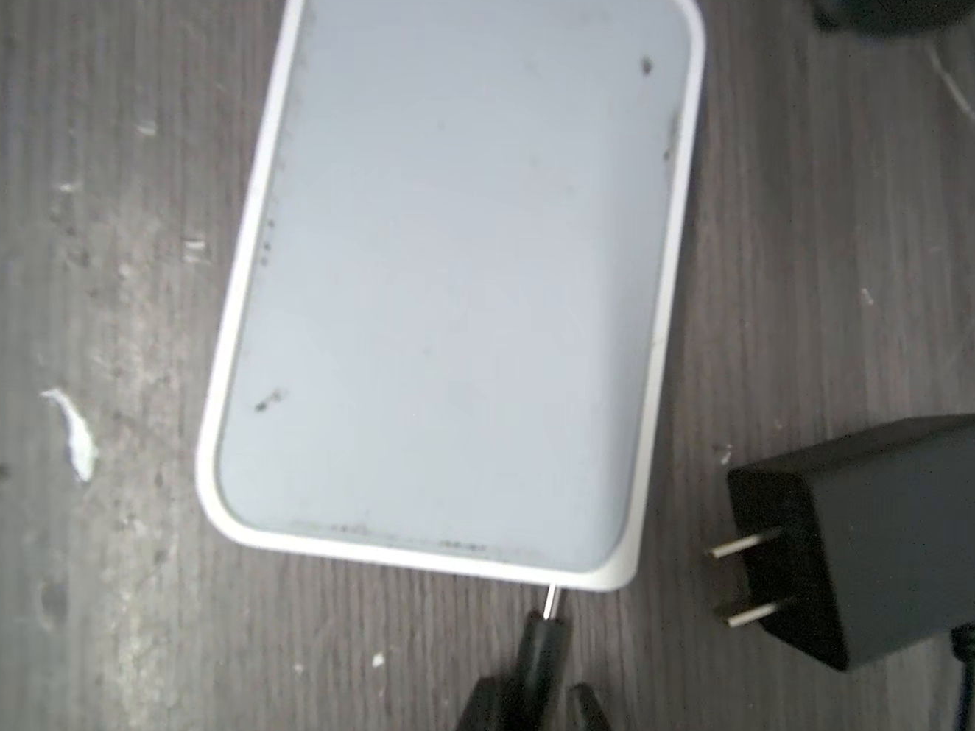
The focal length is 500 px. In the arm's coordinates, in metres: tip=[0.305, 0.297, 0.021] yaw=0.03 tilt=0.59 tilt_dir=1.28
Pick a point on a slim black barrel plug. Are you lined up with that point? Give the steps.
Slim black barrel plug: pixel (543, 641)
Going straight down, the gripper lands at: (525, 696)
Gap right in the image ≈ 0.003 m
Gap up in the image ≈ 0.010 m
Image right, in the arm's axes = (cos(yaw), sin(yaw)) = (cos(0.03), sin(0.03)) = (1.000, 0.030)
Image up, in the arm's axes = (-sin(yaw), cos(yaw)) = (-0.030, 1.000)
Move = gap right * image right + gap up * image up = 0.003 * (1.000, 0.030) + 0.010 * (-0.030, 1.000) = (0.003, 0.010) m
New position = tip + move = (0.305, 0.297) + (0.003, 0.010) = (0.308, 0.307) m
Distance to move = sqrt(0.003^2 + 0.010^2) = 0.010 m
Lined up (within 0.02 m)? 0.010 < 0.02, so yes
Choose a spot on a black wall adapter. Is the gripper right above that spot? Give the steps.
Black wall adapter: pixel (914, 528)
Going straight down, the gripper lands at: (525, 696)
Gap right in the image ≈ 0.068 m
Gap up in the image ≈ 0.031 m
Image right, in the arm's axes = (cos(yaw), sin(yaw)) = (cos(0.03), sin(0.03)) = (1.000, 0.030)
Image up, in the arm's axes = (-sin(yaw), cos(yaw)) = (-0.030, 1.000)
Move = gap right * image right + gap up * image up = 0.068 * (1.000, 0.030) + 0.031 * (-0.030, 1.000) = (0.067, 0.033) m
New position = tip + move = (0.305, 0.297) + (0.067, 0.033) = (0.372, 0.330) m
Distance to move = sqrt(0.067^2 + 0.033^2) = 0.075 m
Lined up (within 0.02 m)? 0.075 >= 0.02, so no
